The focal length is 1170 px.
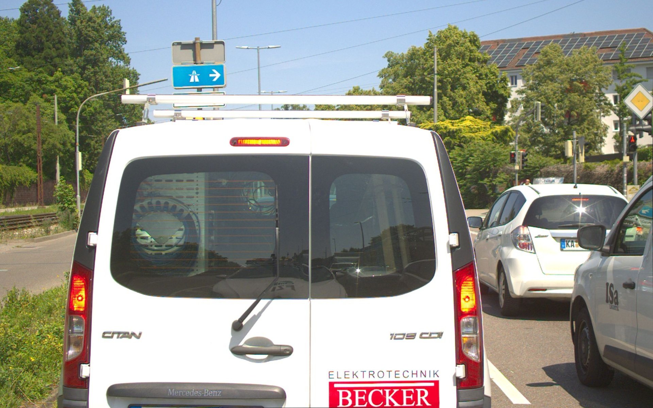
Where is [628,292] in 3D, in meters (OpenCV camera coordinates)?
(2.01, 0.61, 7.71)

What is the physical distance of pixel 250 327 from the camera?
14.2ft

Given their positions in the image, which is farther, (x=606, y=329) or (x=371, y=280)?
(x=606, y=329)

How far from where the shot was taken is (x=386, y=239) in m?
4.79

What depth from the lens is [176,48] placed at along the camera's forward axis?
84.6 feet

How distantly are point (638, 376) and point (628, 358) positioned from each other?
9.5 inches

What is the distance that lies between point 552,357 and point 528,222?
2.85 m

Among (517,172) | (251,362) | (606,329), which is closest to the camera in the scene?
(251,362)

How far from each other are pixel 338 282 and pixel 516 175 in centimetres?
6270

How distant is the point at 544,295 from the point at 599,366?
13.2 ft

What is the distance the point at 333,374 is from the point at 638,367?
3721 millimetres

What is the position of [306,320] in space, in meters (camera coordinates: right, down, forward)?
(-0.07, 0.45, 4.36)

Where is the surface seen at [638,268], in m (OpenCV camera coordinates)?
(2.05, 0.44, 7.62)

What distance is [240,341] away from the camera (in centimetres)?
431

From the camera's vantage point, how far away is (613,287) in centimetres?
819

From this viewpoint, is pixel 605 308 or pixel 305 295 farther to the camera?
pixel 605 308

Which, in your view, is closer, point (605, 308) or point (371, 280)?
point (371, 280)

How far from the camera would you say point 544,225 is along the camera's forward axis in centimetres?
1307

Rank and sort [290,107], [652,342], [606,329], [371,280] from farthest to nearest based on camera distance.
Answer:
[606,329] → [652,342] → [371,280] → [290,107]

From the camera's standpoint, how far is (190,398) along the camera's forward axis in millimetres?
4408

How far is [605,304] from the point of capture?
27.6 feet

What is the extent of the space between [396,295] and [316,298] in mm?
302

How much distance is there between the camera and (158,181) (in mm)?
4524
